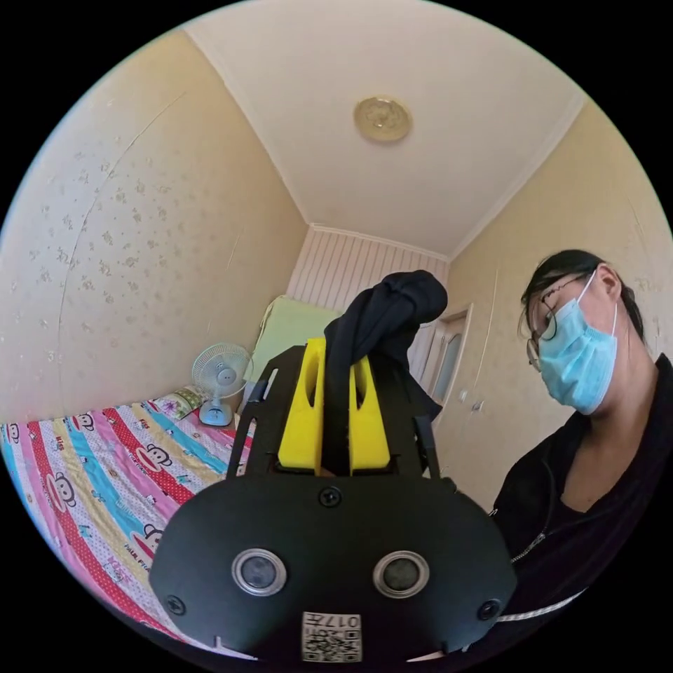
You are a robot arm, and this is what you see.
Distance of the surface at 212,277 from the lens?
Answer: Close to 1.959 metres.
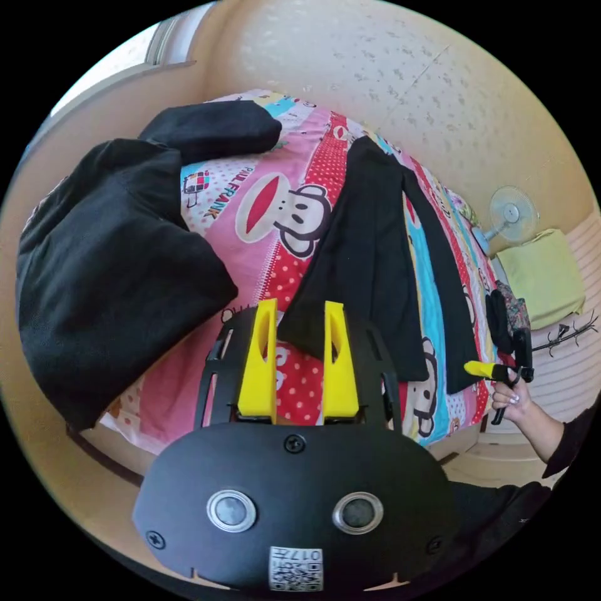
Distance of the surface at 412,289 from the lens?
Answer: Close to 0.409 metres.
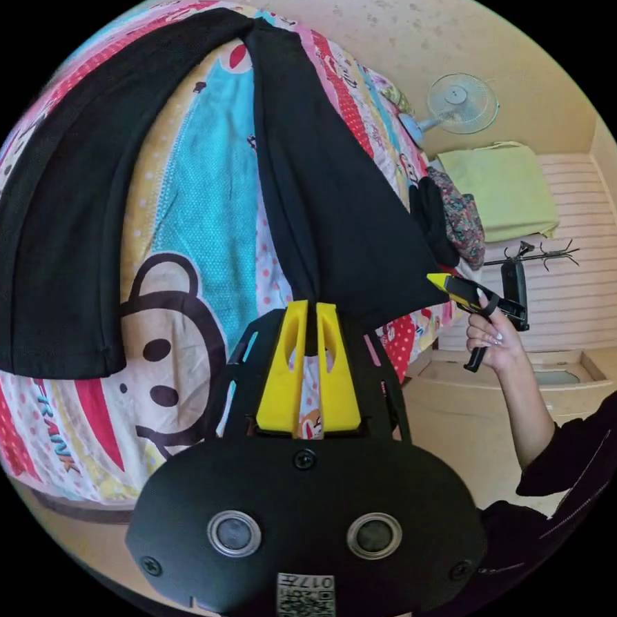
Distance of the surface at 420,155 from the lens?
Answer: Close to 1.089 metres.
